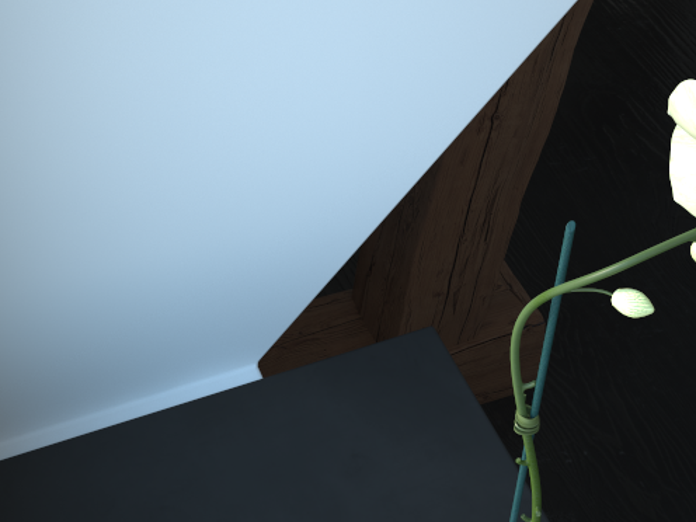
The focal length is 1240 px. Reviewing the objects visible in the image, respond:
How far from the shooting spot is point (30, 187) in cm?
63

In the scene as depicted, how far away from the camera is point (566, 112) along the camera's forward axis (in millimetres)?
2464

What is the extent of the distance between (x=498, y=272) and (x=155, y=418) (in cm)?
106

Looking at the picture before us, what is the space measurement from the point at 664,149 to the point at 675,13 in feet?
1.57

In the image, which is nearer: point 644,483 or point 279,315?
point 279,315

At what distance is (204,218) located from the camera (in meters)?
0.69

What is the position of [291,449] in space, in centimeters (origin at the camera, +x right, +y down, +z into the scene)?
(-3, 11, 75)

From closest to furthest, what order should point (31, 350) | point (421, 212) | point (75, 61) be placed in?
1. point (75, 61)
2. point (31, 350)
3. point (421, 212)

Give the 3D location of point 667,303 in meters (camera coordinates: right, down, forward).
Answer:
(0.54, 0.07, 2.11)

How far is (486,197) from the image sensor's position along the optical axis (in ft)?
5.38

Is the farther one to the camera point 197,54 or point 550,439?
point 550,439

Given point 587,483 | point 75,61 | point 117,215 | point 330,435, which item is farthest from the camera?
point 587,483

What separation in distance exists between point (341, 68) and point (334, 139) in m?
0.05

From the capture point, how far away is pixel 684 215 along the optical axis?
227 cm

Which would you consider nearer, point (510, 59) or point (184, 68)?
point (184, 68)

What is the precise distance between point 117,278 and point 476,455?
0.23 meters

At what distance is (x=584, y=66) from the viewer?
8.44 feet

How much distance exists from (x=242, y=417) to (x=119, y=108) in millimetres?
231

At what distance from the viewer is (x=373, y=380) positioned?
78 centimetres

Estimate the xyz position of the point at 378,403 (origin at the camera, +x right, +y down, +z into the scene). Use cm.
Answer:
(2, 9, 77)

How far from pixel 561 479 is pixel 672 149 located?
5.24 feet

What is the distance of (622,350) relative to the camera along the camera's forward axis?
2.04 meters

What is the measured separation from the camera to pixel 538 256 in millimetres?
2187
